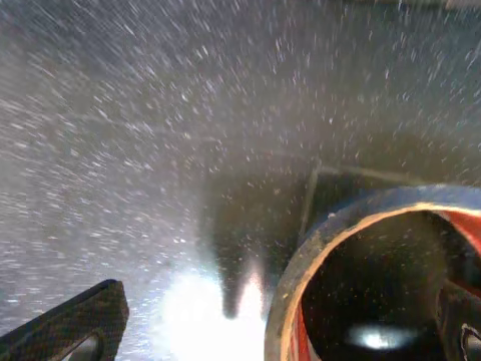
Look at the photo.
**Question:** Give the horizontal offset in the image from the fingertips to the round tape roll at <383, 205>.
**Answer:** right: 25 millimeters

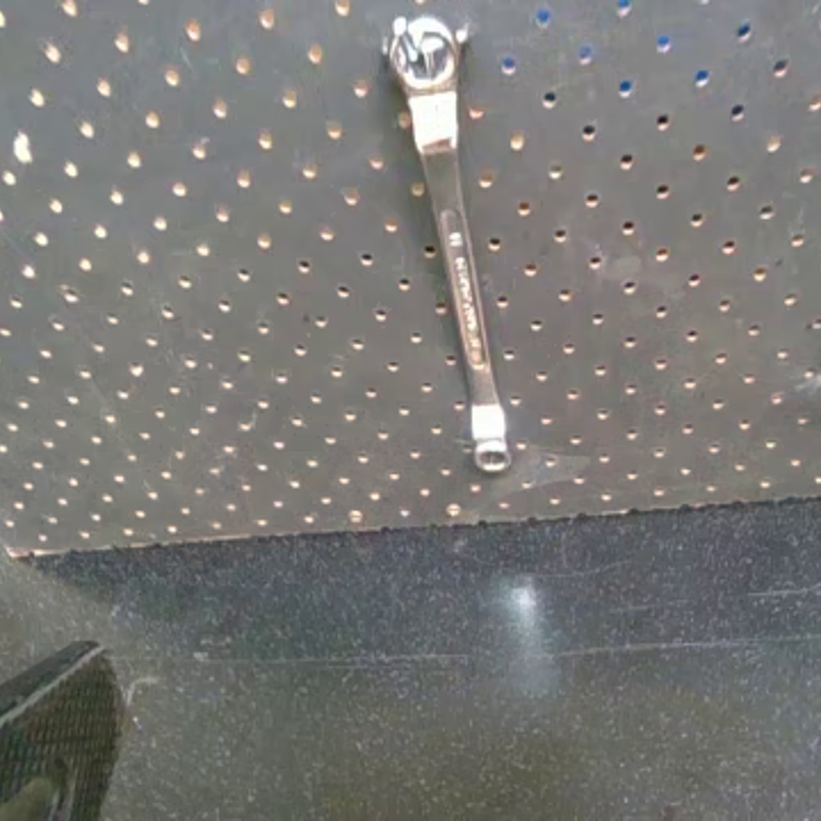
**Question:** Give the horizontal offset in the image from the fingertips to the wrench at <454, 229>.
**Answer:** left: 16 millimeters

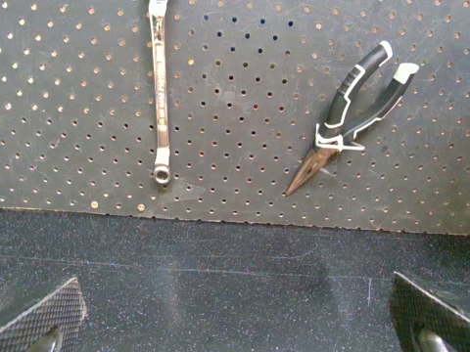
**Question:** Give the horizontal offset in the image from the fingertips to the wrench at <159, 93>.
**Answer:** left: 81 millimeters

